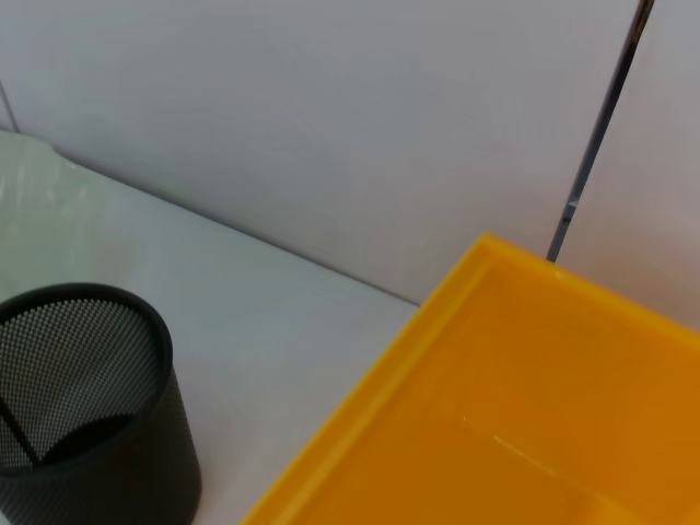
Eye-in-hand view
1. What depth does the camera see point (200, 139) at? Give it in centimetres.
40.6 centimetres.
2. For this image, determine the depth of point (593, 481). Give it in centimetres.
31.9 centimetres.
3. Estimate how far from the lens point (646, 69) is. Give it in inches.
10.2 inches.
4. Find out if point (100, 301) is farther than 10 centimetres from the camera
Yes.
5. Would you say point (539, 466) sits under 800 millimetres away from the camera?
Yes.
